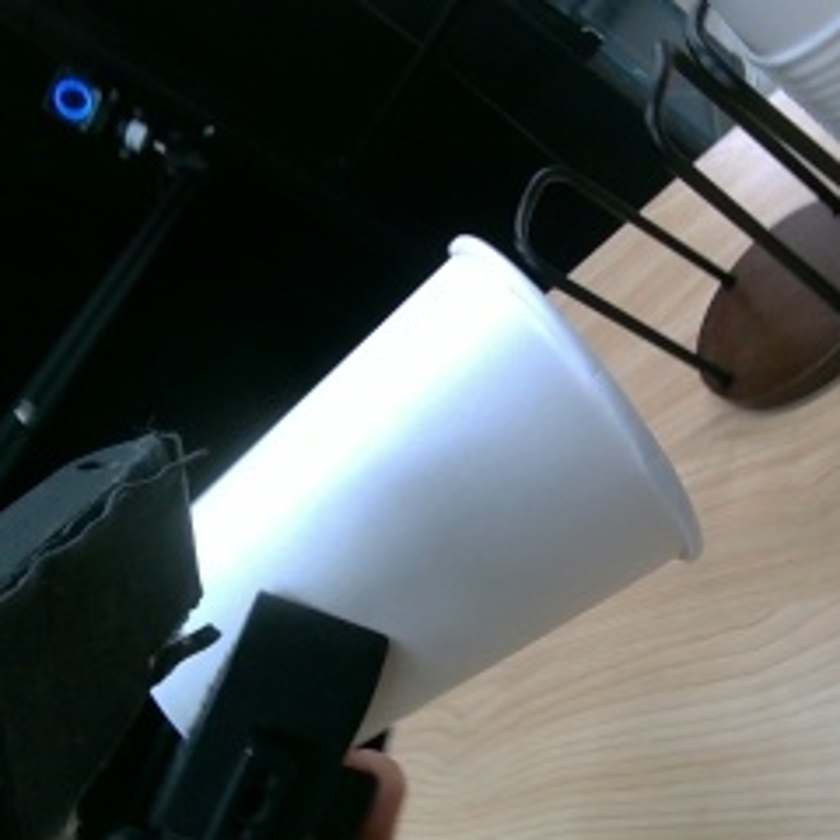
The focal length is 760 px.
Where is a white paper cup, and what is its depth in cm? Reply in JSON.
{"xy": [453, 498], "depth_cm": 12.2}
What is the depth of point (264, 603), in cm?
11.8
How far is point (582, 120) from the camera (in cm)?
140.4
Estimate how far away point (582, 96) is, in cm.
141.1
